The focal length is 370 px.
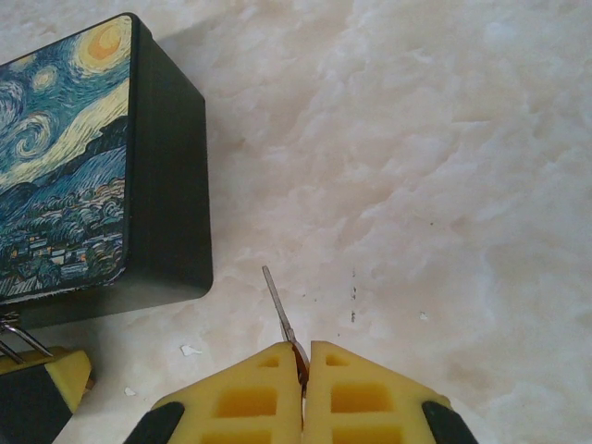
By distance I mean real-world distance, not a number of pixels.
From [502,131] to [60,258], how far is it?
0.262m

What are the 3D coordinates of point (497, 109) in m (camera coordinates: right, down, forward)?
(0.127, -0.073, 0.227)

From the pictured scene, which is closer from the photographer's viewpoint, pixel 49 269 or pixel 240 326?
pixel 49 269

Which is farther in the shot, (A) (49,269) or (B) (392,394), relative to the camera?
(A) (49,269)

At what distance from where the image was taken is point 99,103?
8.33 inches

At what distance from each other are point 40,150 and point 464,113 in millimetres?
264

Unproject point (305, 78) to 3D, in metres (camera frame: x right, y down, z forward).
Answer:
(0.007, -0.114, 0.280)

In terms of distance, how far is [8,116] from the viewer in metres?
0.235

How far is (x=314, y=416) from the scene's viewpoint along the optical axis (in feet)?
0.197

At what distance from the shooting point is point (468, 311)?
200mm

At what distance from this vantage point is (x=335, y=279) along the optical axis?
0.749ft

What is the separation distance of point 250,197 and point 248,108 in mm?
76

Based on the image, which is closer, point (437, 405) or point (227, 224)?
point (437, 405)

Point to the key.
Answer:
(277,301)

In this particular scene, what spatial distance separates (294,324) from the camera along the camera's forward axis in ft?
0.748

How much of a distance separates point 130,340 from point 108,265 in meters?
0.110

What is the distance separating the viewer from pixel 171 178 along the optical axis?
22.7 centimetres

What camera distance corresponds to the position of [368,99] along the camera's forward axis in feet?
0.846
